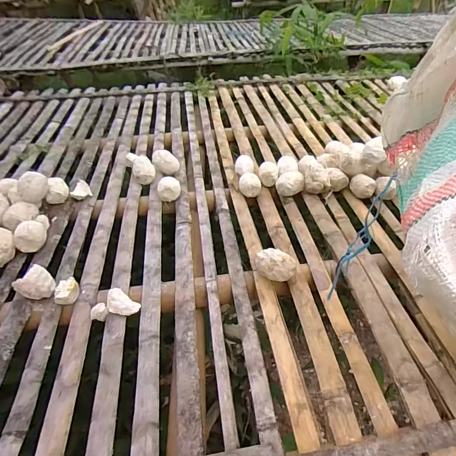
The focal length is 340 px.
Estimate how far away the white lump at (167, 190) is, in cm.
97.6
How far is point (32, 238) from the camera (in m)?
0.773
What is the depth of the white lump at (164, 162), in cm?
106.7
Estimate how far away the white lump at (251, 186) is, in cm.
98.1
